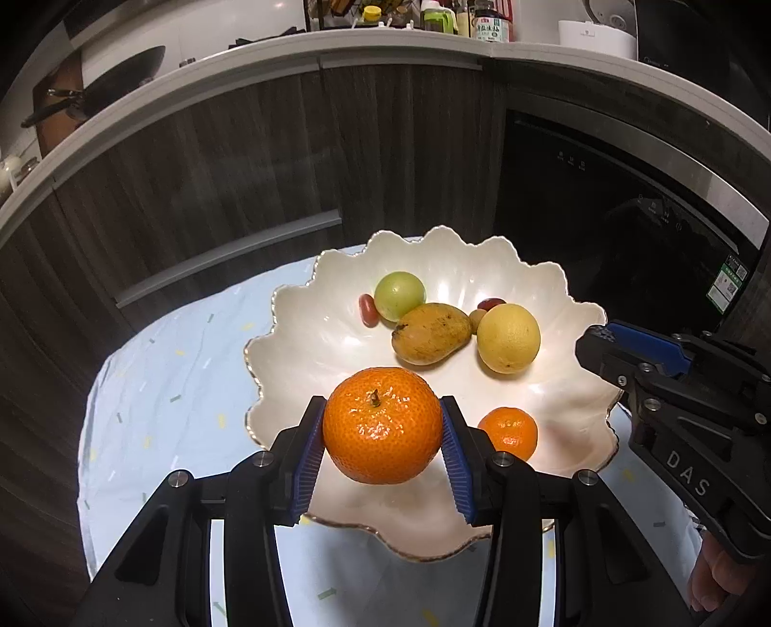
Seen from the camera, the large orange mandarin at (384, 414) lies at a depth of 95 mm.
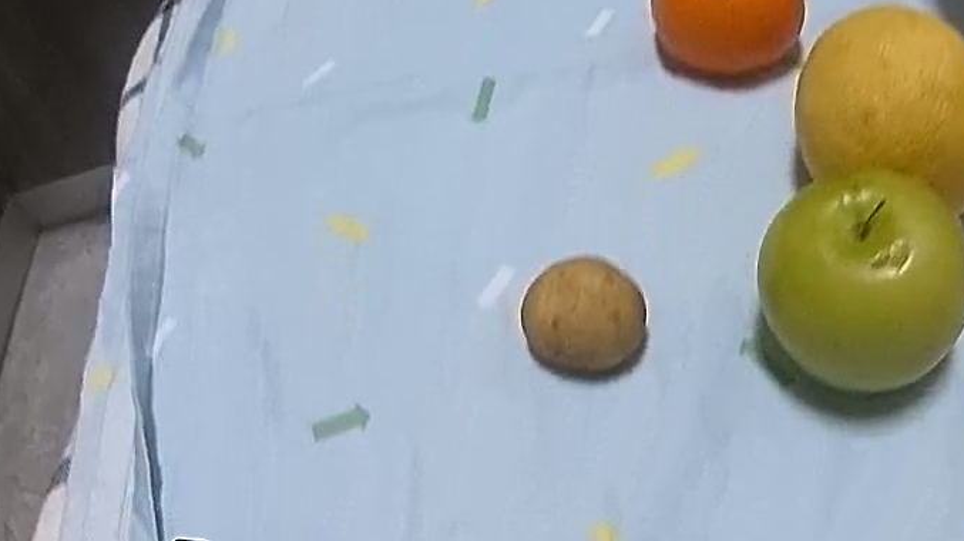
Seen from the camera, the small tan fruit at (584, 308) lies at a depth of 195 mm.
